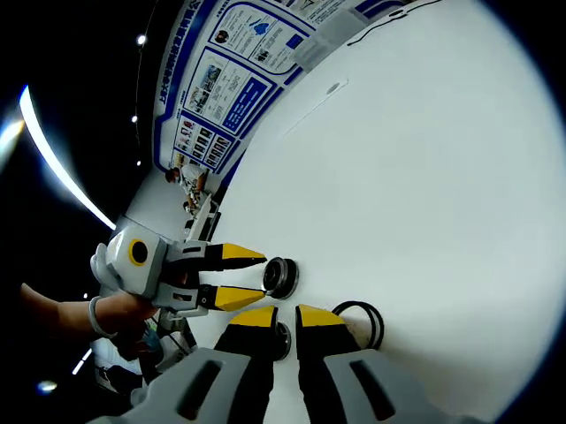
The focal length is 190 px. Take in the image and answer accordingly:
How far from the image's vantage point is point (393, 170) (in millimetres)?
134

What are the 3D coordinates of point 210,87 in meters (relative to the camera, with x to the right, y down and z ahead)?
(-0.993, -1.718, 1.875)

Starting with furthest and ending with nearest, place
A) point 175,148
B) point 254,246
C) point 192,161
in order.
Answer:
point 192,161 > point 175,148 > point 254,246

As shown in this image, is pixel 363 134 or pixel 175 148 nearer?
pixel 363 134

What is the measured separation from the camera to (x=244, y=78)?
1745 millimetres

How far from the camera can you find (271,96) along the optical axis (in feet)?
6.452

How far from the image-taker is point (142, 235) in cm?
15.9

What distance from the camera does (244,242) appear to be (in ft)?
1.137

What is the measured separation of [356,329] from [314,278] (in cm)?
6.4

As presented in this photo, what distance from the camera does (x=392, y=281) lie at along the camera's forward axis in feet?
0.326

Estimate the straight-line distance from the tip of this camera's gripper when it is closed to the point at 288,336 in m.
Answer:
0.046

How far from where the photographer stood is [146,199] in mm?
3579

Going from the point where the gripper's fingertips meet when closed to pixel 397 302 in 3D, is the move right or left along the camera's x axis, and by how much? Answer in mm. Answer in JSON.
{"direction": "right", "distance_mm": 62}

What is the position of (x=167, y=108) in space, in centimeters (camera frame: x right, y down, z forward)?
(-192.0, -178.3, 218.3)

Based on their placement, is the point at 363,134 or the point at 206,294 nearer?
the point at 206,294

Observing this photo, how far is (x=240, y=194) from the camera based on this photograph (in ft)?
1.878

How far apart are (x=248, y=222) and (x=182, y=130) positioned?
10.535 feet

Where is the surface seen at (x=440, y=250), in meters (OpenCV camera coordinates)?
(0.089, 0.018, 0.080)

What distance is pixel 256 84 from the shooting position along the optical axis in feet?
5.962

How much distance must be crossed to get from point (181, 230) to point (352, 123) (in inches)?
177.39

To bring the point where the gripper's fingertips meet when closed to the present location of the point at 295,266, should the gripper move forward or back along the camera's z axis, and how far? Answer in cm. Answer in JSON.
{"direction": "forward", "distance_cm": 5.3}

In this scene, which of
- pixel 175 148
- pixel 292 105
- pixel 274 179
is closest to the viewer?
pixel 274 179

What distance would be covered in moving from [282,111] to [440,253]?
77.3 centimetres

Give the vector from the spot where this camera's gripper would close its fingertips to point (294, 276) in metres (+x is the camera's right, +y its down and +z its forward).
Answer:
(0.004, -0.006, 0.046)

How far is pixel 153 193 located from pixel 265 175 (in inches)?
180.54

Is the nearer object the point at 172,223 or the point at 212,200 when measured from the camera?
the point at 212,200

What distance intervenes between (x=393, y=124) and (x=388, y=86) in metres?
0.095
